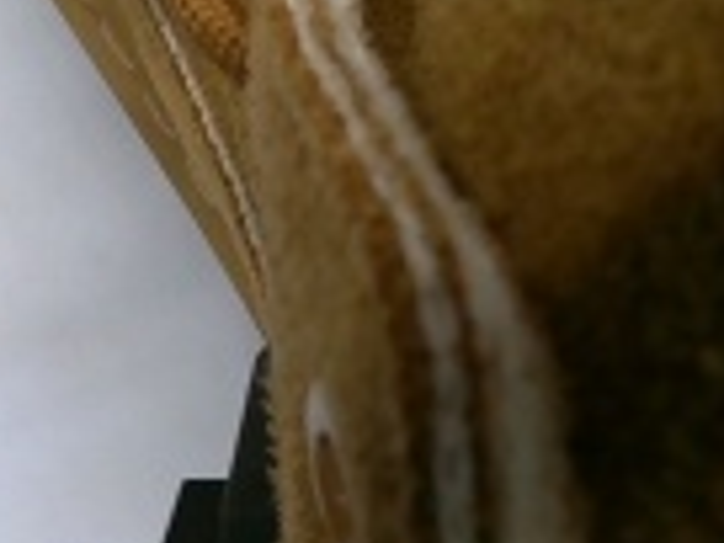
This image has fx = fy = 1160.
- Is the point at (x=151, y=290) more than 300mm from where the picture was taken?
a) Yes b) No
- b
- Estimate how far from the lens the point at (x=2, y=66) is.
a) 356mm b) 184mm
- b
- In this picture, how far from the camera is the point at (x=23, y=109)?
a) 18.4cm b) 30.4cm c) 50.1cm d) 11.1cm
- a
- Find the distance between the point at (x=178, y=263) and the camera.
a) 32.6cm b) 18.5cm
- b
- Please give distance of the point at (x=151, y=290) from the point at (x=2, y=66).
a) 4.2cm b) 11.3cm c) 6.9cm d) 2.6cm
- a
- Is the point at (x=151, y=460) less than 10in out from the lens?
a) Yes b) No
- a
